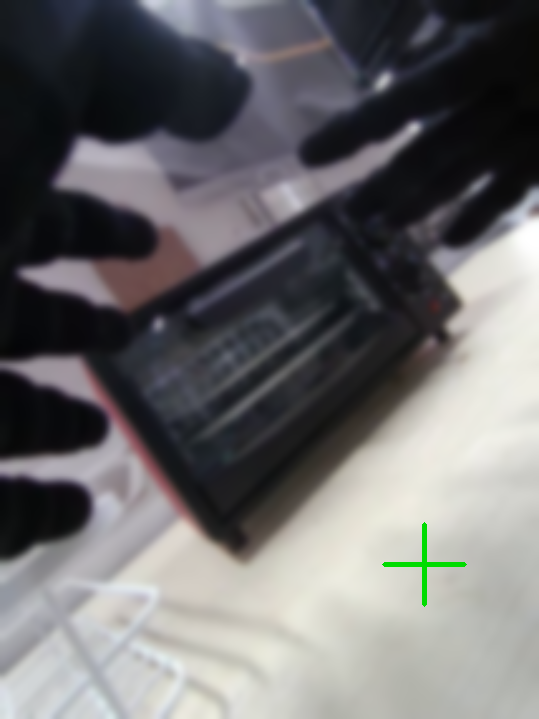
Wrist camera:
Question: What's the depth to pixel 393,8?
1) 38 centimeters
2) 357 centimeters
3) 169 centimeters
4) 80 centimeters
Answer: 2

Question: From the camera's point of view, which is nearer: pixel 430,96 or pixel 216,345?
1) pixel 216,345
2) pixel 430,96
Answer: 2

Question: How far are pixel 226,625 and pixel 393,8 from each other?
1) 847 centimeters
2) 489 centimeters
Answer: 2

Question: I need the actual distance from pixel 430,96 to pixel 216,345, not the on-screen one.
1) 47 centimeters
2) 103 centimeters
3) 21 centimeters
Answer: 3

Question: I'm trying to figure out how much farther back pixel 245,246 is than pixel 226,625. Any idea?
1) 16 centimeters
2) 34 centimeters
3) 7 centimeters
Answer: 3

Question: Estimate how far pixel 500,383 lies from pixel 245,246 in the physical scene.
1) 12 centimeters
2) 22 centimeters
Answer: 2

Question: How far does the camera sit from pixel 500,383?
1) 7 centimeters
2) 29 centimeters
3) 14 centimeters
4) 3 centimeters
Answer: 2

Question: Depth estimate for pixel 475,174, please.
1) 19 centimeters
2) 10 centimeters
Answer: 1

